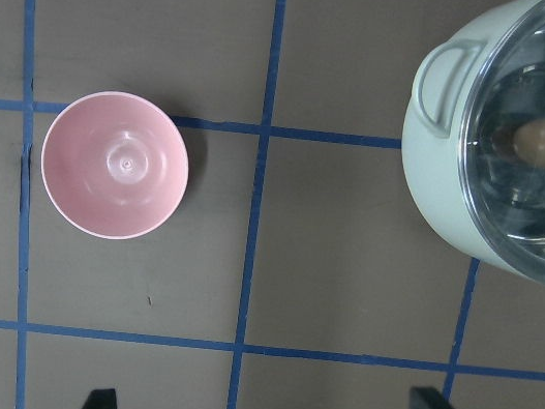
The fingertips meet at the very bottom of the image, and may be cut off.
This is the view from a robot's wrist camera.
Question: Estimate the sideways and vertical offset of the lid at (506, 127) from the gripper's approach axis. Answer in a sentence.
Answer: To center the lid at (506, 127) on the tool axis, the gripper moves 9.6 inches to the right and 4.7 inches up.

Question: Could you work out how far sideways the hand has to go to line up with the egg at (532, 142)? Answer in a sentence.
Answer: The TCP must translate sideways to align with the egg at (532, 142), by 10.5 inches to the right.

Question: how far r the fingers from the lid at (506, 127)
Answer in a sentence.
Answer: Measured from the fingertips, the lid at (506, 127) is 15.5 inches away.

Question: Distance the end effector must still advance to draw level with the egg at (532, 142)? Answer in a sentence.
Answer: Only counting the approach direction, the egg at (532, 142) is forward of the fingertip plane by 11.0 inches.

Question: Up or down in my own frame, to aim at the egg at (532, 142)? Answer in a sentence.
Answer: Per the wrist feed, pointing the jaws at the egg at (532, 142) needs a move up.

